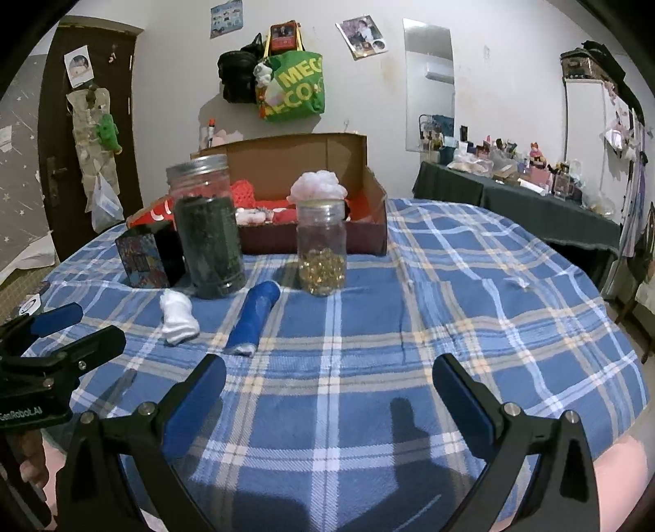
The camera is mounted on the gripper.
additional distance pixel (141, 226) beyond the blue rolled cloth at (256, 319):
4.8cm
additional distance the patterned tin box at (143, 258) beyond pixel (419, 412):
9.5cm
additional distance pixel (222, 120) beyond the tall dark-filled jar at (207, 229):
91.2cm
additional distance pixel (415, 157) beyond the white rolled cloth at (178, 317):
105.0cm
